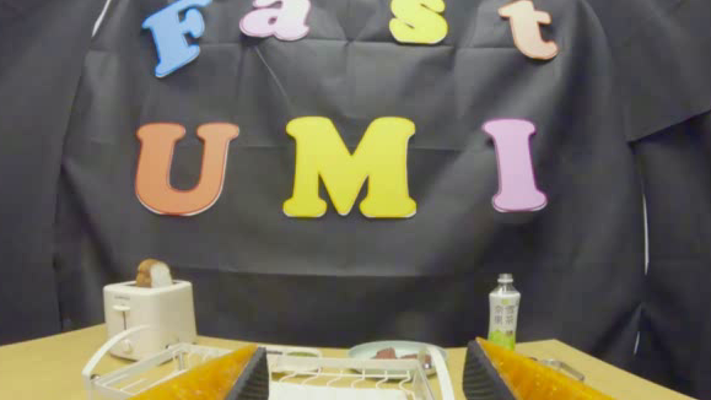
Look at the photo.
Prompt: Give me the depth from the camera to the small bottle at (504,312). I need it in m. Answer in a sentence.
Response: Measured from the camera, the small bottle at (504,312) is 0.672 metres away.

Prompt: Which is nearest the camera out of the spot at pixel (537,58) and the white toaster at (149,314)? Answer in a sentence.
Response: Between the spot at pixel (537,58) and the white toaster at (149,314), the one closer to the camera is the white toaster at (149,314).

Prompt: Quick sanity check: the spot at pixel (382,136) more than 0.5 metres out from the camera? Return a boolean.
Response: true

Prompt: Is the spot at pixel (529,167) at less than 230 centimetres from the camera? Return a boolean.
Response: true

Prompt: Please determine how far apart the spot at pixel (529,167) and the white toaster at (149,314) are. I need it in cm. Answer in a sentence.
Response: A straight line from the spot at pixel (529,167) to the white toaster at (149,314) would be 100.2 centimetres long.

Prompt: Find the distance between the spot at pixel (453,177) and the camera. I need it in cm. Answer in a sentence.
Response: The distance from the camera to the spot at pixel (453,177) is 101.9 centimetres.

